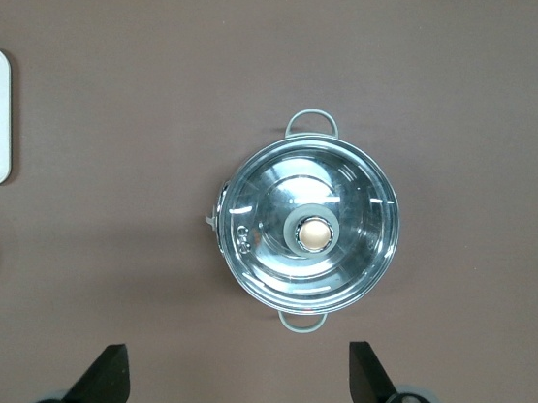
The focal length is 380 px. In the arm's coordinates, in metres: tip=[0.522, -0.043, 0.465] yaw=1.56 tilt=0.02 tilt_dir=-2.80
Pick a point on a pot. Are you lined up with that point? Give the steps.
Pot: pixel (303, 220)
Where the gripper would land: (255, 227)
Error right in the picture ≈ 0.060 m
Error up in the picture ≈ 0.021 m
Picture right, in the arm's axes = (cos(yaw), sin(yaw)) = (cos(1.56), sin(1.56)) = (0.011, 1.000)
Picture up, in the arm's axes = (-sin(yaw), cos(yaw)) = (-1.000, 0.011)
Move = error right × picture right + error up × picture up = 0.060 × (0.011, 1.000) + 0.021 × (-1.000, 0.011) = (-0.020, 0.060) m
Goal = tip + move = (0.522, -0.043) + (-0.020, 0.060) = (0.502, 0.017) m
Length of the move = √((-0.020)² + 0.060²) = 0.063 m
Lined up (within 0.02 m)? 0.063 ≥ 0.02, so no
